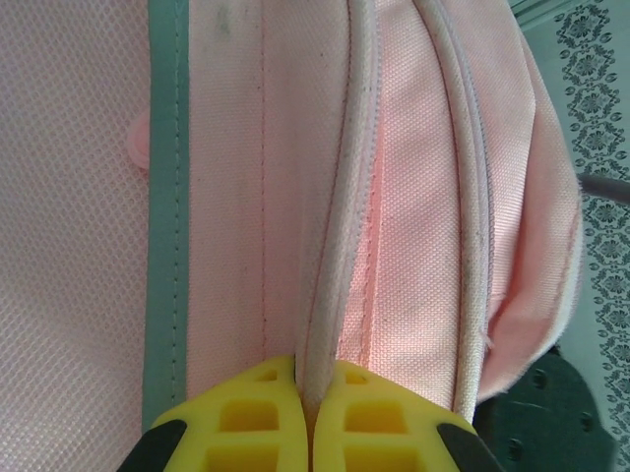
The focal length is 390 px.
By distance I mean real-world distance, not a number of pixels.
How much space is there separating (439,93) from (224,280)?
0.241 ft

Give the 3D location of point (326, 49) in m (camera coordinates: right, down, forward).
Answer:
(0.004, -0.040, 0.080)

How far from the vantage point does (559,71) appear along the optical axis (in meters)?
0.640

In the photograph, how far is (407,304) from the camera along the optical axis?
97 millimetres

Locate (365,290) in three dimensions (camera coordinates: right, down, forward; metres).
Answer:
(0.014, 0.012, 0.094)

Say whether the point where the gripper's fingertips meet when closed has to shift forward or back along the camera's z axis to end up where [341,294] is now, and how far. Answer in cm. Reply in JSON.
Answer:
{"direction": "back", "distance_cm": 1.9}

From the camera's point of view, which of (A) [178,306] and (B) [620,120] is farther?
(B) [620,120]

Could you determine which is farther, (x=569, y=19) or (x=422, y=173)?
(x=569, y=19)

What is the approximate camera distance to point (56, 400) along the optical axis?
0.337ft

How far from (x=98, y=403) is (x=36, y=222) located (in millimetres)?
52

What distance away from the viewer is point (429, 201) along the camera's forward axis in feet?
0.322

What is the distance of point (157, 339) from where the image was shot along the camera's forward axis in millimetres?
100

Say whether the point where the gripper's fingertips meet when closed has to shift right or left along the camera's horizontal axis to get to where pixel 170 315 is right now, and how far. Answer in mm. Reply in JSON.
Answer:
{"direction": "left", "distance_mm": 36}

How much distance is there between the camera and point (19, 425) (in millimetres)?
104

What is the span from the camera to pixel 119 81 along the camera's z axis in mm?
103

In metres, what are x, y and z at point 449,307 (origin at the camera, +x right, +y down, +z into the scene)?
(0.036, 0.018, 0.100)

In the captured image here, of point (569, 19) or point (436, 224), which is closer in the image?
point (436, 224)

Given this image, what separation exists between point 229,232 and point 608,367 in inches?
32.21

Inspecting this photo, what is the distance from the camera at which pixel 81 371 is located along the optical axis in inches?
4.07

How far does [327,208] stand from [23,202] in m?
0.088

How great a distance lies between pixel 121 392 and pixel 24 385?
27 millimetres

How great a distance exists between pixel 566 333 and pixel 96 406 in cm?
82.0

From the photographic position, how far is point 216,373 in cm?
9.9

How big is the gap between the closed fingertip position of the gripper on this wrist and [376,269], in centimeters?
3.1

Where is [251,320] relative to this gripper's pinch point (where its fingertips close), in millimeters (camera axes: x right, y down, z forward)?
(-15, -14, 3)
